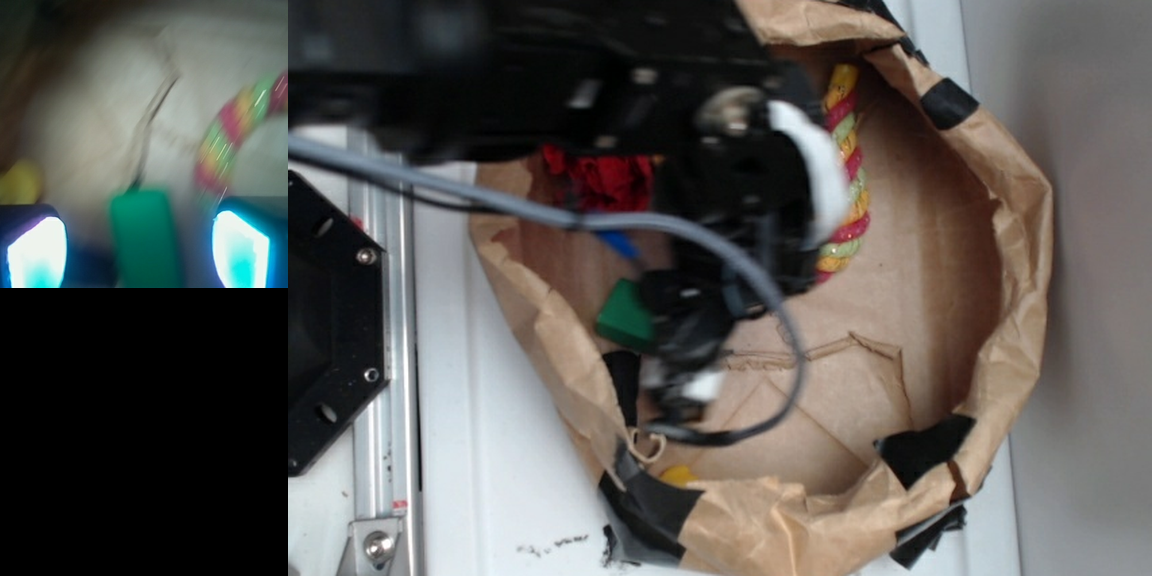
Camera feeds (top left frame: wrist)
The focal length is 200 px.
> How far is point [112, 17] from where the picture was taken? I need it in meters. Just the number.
0.127
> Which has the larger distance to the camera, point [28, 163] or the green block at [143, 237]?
point [28, 163]
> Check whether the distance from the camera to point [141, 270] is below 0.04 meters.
No.
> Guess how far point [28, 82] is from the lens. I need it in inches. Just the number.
5.3
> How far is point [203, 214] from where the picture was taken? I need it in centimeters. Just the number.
10.4
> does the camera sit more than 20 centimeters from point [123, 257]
No.
